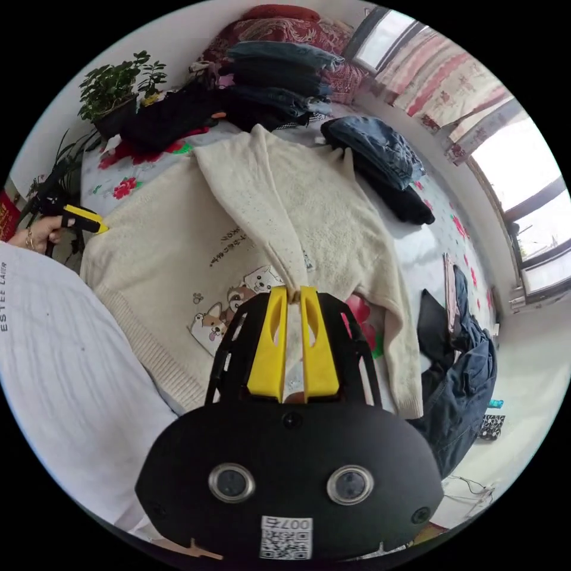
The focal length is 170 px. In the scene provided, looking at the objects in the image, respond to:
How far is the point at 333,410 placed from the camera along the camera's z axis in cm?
4.5

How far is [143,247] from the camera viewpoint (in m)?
0.231

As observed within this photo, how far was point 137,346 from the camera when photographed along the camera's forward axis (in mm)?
205

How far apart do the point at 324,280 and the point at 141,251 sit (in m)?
0.345

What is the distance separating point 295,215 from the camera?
1.103 feet

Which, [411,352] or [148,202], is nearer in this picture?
[148,202]

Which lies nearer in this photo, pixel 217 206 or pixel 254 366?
pixel 254 366

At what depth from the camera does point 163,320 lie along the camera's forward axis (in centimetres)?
22.9

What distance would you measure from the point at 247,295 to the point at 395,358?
1.196 feet

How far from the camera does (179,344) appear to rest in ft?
0.747

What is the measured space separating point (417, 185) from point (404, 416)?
1.030 meters

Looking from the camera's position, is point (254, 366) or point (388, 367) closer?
point (254, 366)

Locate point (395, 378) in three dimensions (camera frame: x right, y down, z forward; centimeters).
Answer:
(27.0, 21.1, 31.6)

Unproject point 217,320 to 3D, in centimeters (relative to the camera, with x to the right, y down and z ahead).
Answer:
(-10.6, 4.7, 25.3)

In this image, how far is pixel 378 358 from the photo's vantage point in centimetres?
32.5

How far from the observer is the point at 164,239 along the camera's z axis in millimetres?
250

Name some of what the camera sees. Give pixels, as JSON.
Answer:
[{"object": "sleeve cuff", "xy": [291, 279]}]

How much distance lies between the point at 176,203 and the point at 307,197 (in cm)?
28.9
